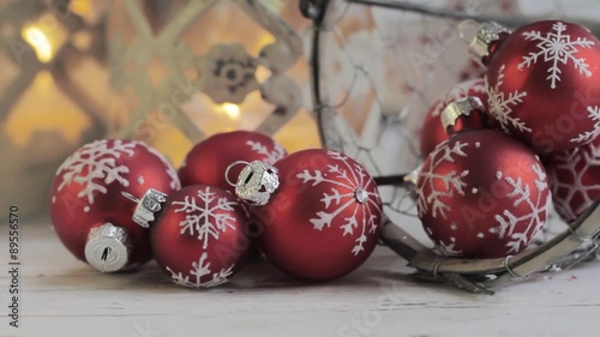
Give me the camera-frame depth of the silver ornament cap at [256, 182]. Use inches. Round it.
19 in
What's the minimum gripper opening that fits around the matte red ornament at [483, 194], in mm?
60 mm
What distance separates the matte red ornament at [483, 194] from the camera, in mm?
476 mm
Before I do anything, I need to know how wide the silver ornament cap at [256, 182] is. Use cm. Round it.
2 cm
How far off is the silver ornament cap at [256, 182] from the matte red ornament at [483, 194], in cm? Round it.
10 cm
